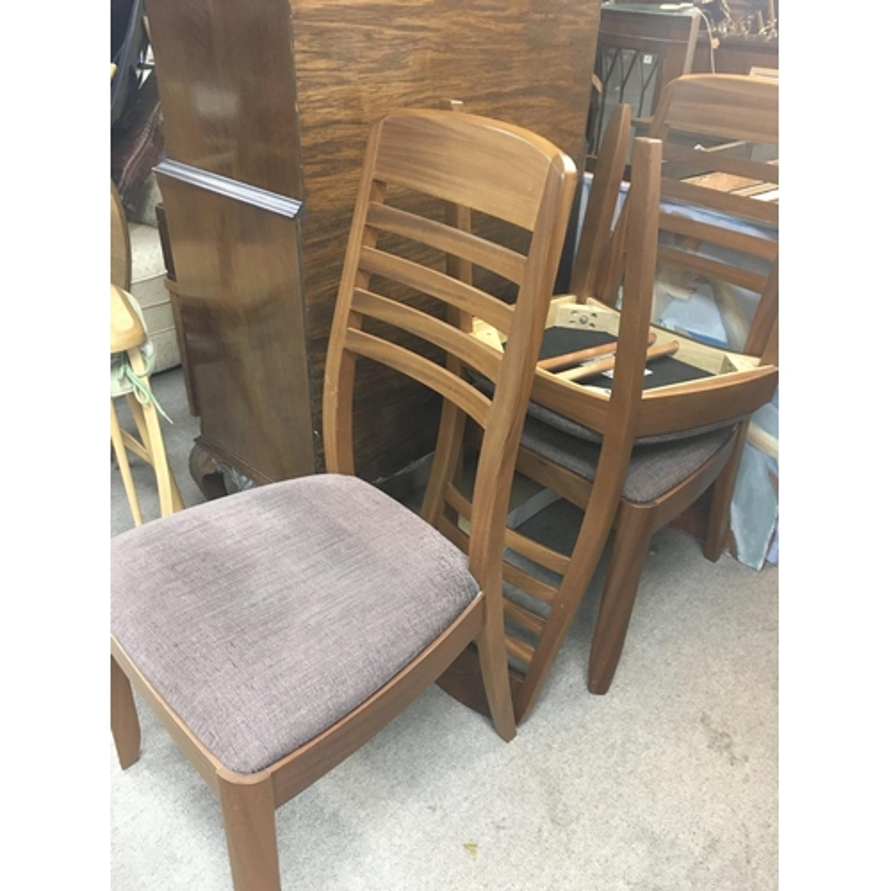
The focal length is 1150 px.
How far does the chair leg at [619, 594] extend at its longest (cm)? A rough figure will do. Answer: 30 centimeters
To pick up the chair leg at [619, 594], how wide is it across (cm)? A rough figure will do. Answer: 5 centimeters
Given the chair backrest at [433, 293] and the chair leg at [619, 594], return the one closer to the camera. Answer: the chair backrest
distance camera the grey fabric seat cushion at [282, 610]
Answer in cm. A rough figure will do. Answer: 148 centimeters
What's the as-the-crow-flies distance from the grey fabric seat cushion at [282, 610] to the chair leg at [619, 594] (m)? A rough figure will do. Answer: 0.60 meters
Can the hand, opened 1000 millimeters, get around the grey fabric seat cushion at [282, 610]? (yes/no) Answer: yes
